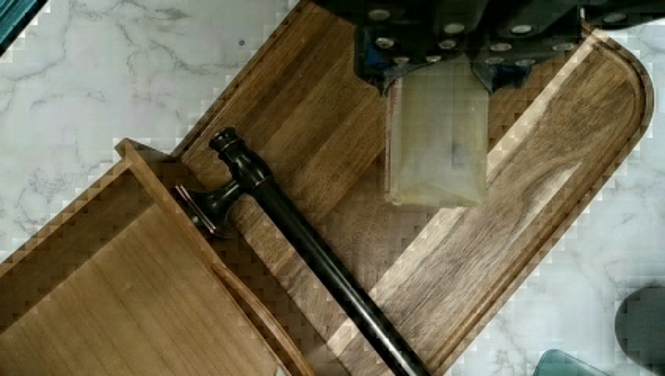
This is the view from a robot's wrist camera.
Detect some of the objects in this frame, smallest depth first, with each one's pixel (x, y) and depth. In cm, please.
- dark gray round object: [640, 318]; 38.8 cm
- wooden cutting board: [439, 276]; 41.6 cm

